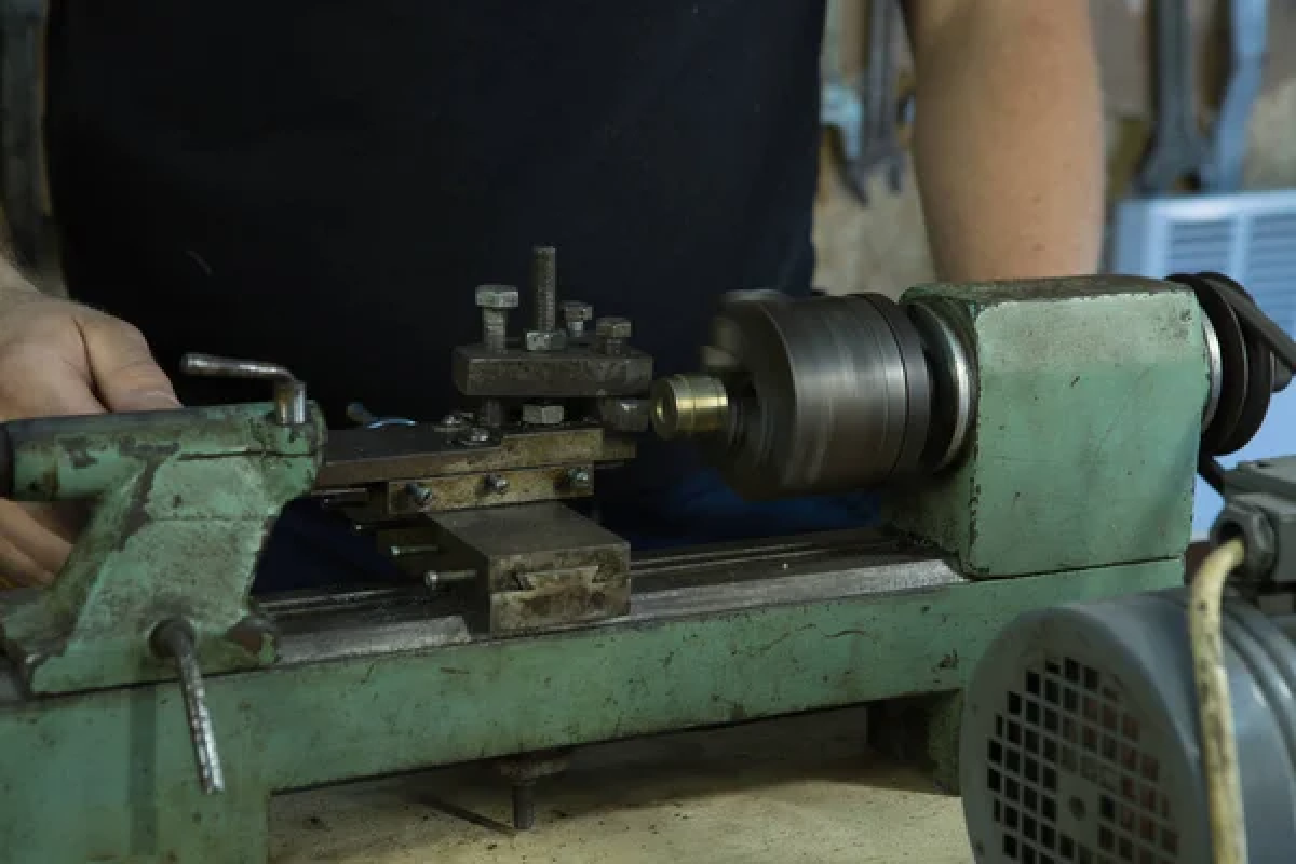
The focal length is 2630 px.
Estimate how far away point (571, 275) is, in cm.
153.9
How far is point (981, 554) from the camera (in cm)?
121.3
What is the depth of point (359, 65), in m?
1.469
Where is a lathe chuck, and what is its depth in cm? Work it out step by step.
Pixel: (817, 394)
Endpoints: (655, 405), (968, 385)
Apparent size = √((968 - 655)² + (405 - 385)²) = 314 px
Physical size ≈ 14.0 cm
Distance = focal length · physical size / apparent size = 2630 · 14.0 / 314 = 117.3 cm
